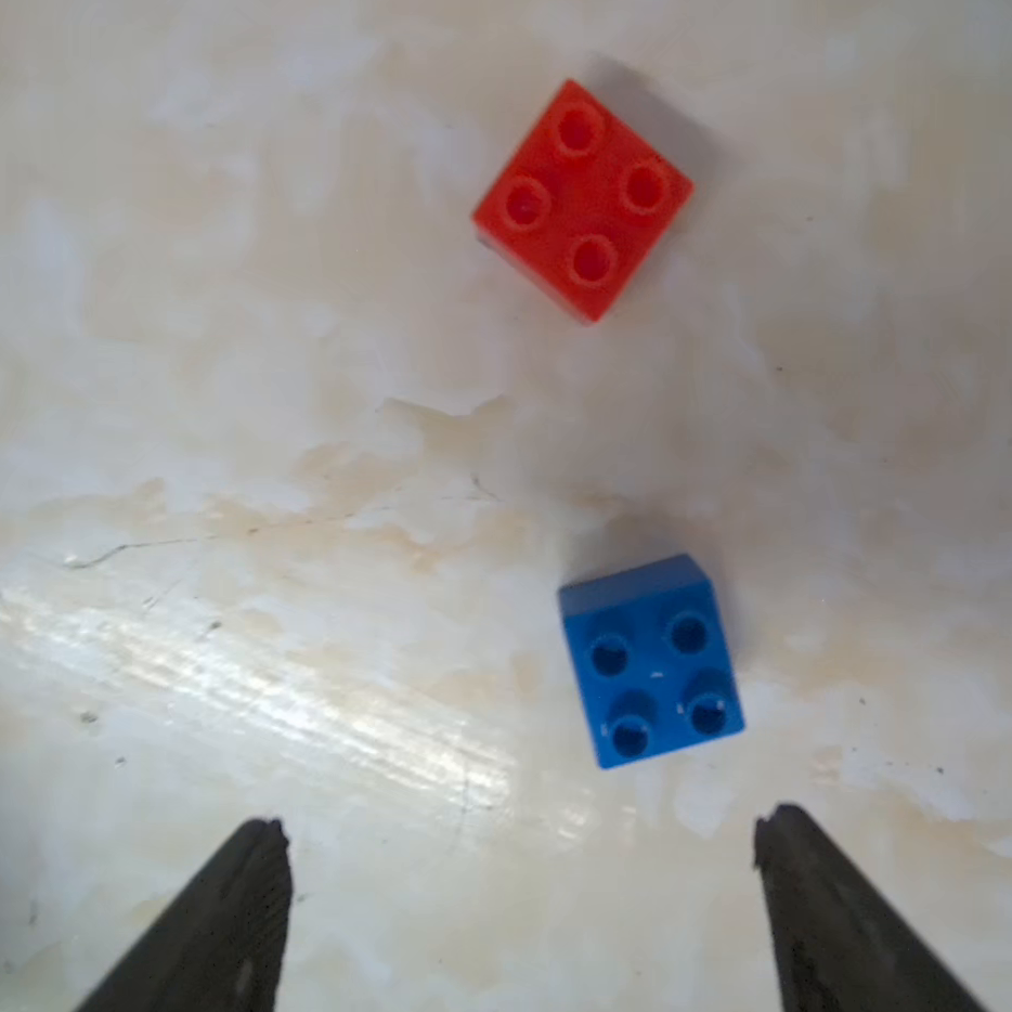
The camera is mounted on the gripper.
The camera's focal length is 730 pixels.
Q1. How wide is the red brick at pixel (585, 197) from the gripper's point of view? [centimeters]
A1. 3.2 cm

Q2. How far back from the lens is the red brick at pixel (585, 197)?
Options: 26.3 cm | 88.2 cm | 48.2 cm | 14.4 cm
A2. 14.4 cm

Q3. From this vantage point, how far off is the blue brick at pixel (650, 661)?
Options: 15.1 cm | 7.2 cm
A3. 15.1 cm

